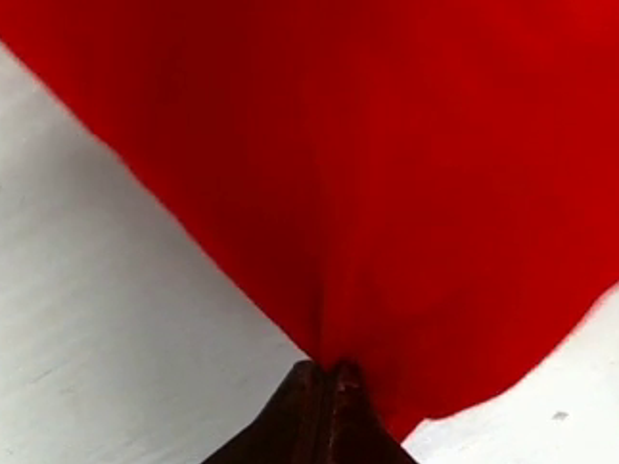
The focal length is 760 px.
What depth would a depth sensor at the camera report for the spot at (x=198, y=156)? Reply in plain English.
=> Maybe 12.5 centimetres.
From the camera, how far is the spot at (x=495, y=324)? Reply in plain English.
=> Roughly 16.3 centimetres.
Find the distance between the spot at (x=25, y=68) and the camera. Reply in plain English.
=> Estimated at 11.2 centimetres.
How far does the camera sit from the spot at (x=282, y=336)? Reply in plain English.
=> About 15.7 centimetres.
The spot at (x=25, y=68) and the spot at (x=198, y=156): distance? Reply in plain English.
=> Around 2.8 centimetres.
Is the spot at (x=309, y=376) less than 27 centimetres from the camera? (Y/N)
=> Y
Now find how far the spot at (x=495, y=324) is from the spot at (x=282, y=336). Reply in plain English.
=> roughly 4.7 centimetres
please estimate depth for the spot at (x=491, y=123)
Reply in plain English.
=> Looks like 13.6 centimetres.
